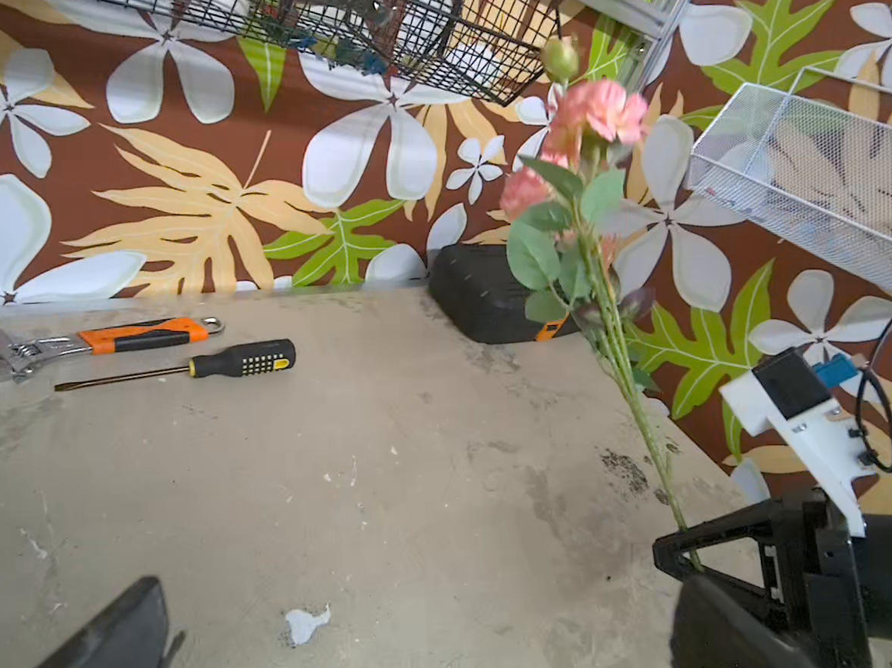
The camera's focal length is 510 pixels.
how should u move the fingers to reach the pink flower at column 600, row 107 (side, height, depth)
In millimetres, please. Reply in plain English.
Relative to the gripper's fingertips, the pink flower at column 600, row 107 is positioned 110 millimetres right, 55 millimetres up and 273 millimetres forward.

Can you confirm the screwdriver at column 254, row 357 lies to the right of the end effector? Reply YES or NO.
NO

How much approach distance remains between the fingertips and the screwdriver (millimetres)? Reply in plain English.
Moving straight along its axis, the tool tip reaches the level of the screwdriver after 342 millimetres.

